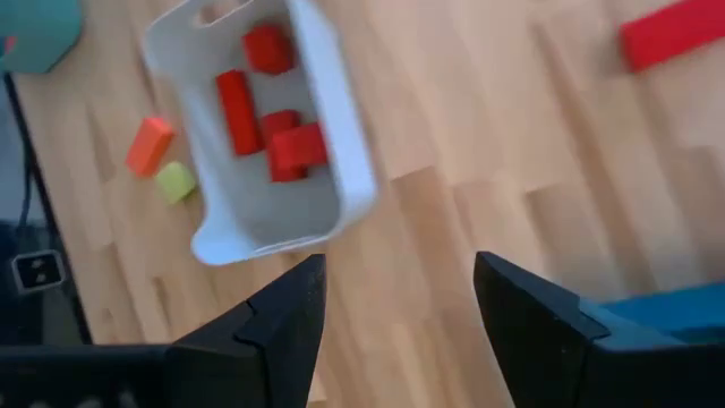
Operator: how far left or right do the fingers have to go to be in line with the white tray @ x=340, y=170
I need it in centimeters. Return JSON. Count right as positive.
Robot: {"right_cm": -3.1}
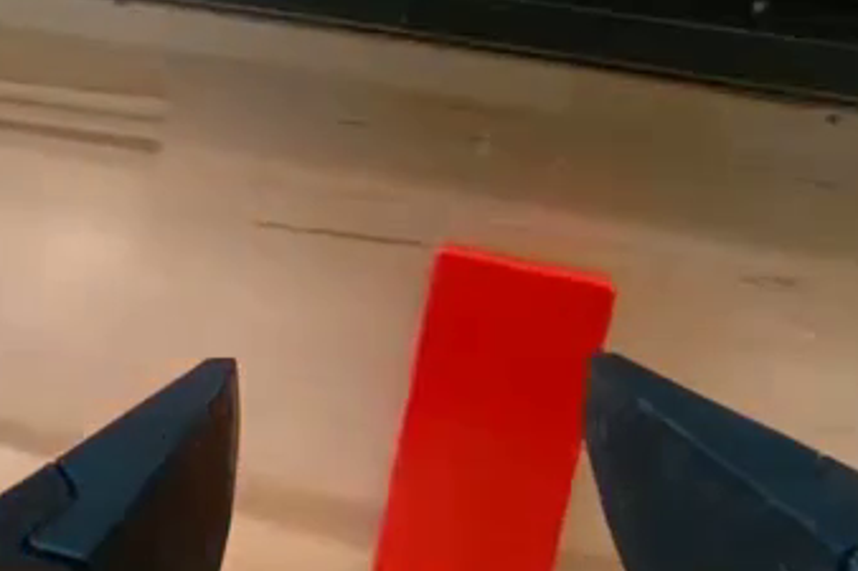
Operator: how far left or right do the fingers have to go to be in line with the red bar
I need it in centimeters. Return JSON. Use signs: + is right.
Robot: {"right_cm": 1.5}
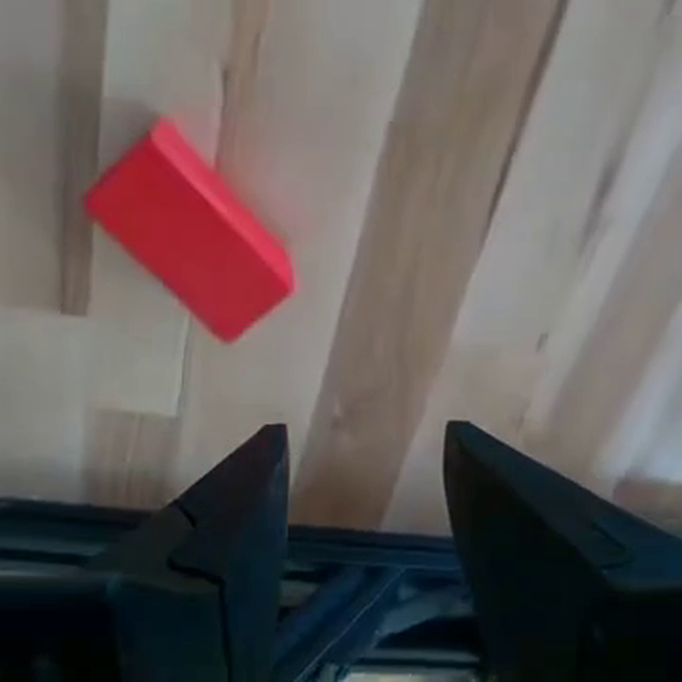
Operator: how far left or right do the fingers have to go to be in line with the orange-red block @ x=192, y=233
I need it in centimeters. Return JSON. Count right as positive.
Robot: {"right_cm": -4.6}
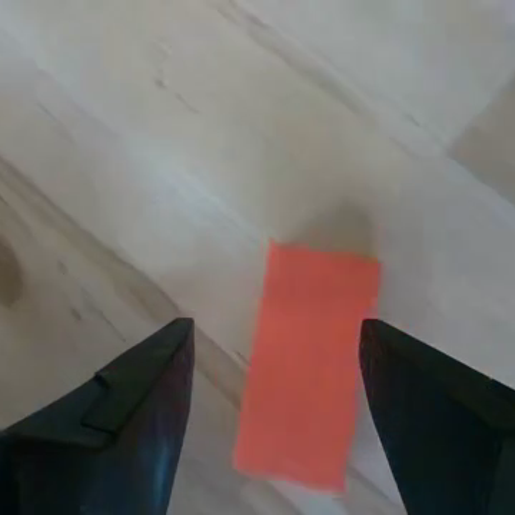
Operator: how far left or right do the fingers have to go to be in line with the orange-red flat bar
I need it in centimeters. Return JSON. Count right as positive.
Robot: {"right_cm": 0.6}
